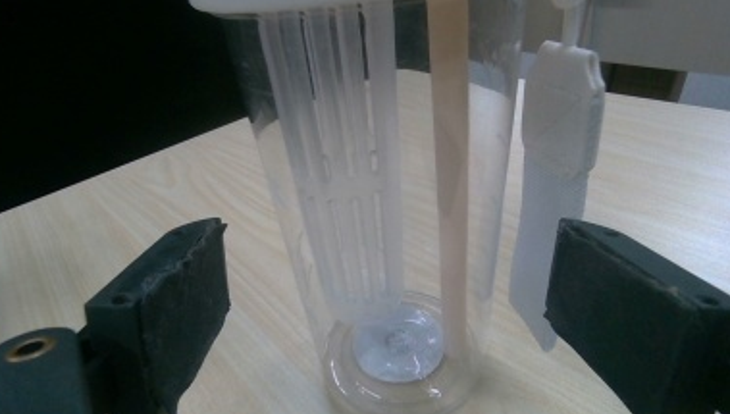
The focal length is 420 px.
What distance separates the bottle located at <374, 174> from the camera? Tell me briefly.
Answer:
103 millimeters or so.
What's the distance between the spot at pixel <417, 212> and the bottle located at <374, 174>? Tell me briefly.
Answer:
roughly 16 millimeters
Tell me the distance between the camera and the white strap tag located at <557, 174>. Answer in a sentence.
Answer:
I'd say 117 millimeters.
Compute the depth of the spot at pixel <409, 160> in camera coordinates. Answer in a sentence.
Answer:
It's roughly 101 millimeters from the lens.
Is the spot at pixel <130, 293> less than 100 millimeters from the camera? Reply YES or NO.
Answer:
YES
